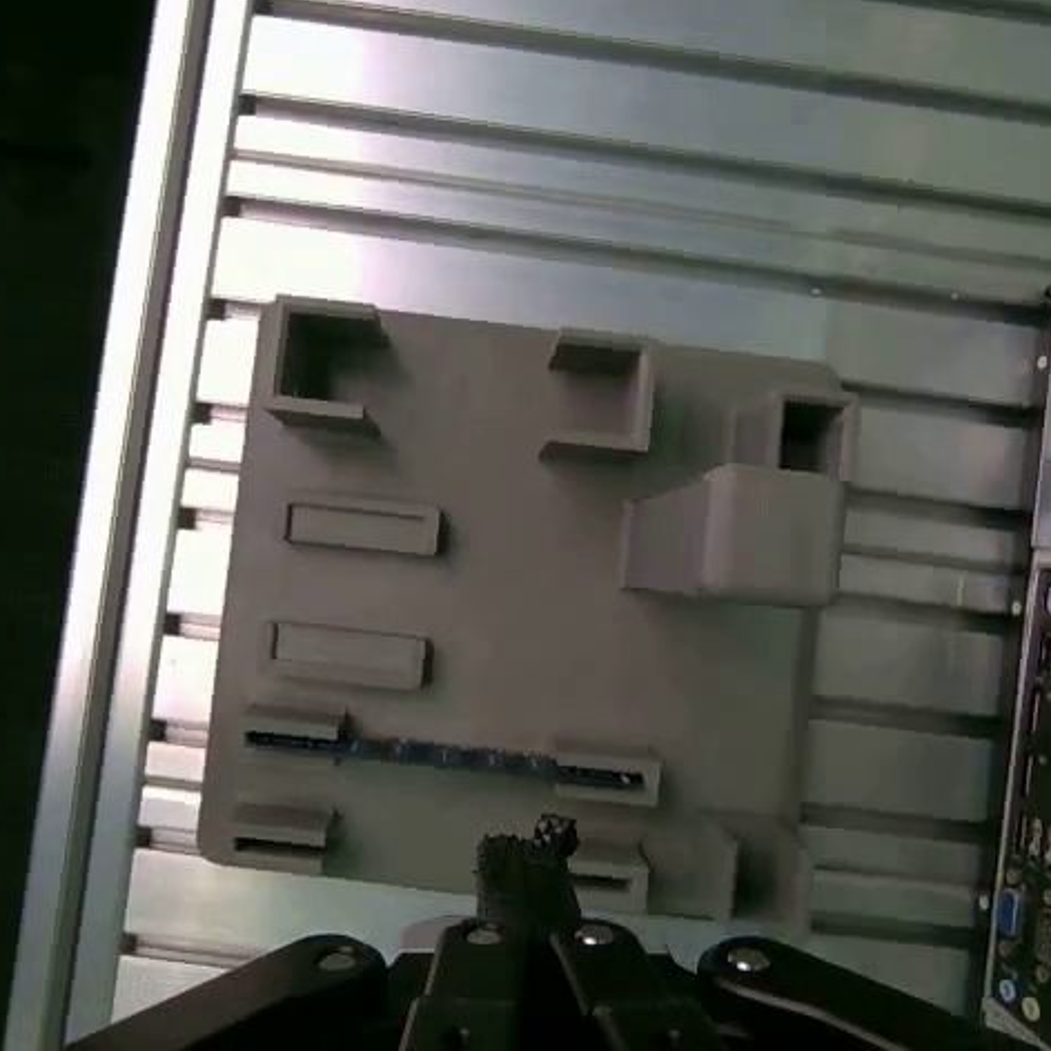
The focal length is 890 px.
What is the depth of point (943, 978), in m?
0.326
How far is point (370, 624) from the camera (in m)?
0.321
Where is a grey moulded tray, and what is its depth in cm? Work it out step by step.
Position in the image: (537, 560)
Edge pixels: (230, 577), (805, 645)
Size in the image = √((805 − 230)² + (645 − 577)²) = 579 px
Physical size ≈ 21.3 cm
Distance = focal length × physical size / size in the image = 890 × 21.3 / 579 = 32.7 cm
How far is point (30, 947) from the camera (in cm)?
32.2
